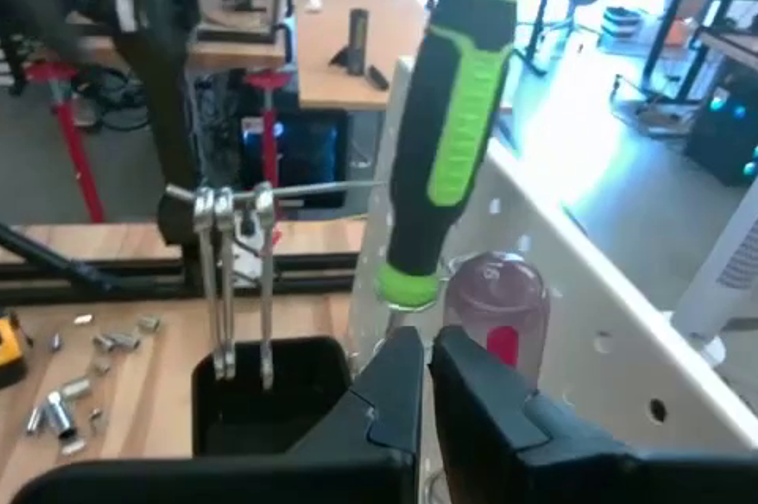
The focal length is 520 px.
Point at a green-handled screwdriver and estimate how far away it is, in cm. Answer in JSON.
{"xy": [459, 70], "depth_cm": 14.8}
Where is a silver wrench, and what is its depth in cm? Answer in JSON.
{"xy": [226, 196], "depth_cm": 23.6}
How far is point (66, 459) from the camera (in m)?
0.53
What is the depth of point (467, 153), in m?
0.16
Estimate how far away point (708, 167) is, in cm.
316.8
